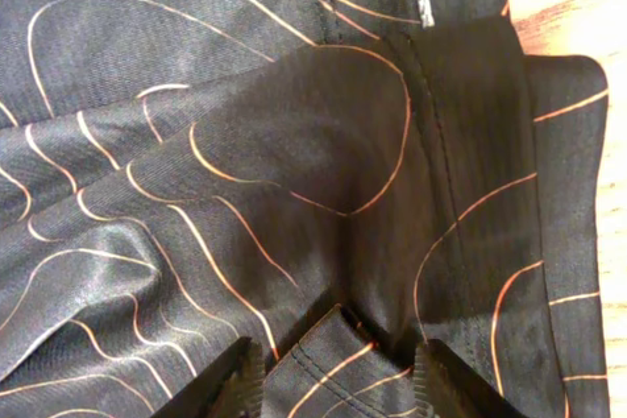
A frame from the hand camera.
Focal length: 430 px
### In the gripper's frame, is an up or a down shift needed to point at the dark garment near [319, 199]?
up

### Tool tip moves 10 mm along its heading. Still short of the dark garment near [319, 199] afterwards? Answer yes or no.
yes

